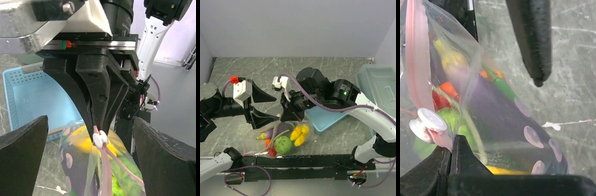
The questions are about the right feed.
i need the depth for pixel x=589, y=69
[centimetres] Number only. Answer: 48.3
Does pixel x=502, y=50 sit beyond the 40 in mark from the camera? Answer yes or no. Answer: No
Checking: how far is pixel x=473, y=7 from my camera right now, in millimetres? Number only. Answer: 535
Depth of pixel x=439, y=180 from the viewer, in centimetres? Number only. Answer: 7.7
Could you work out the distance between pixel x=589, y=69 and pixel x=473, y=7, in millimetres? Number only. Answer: 266
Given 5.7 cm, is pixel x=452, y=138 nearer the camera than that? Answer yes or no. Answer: No
